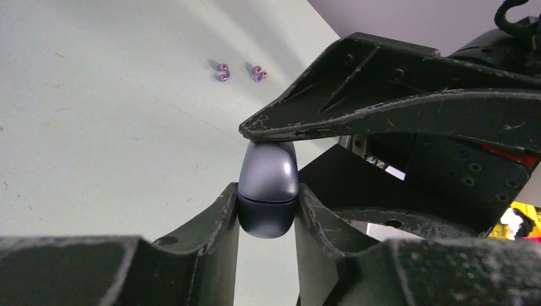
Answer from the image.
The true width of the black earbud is 28mm.
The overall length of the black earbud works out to 45mm.
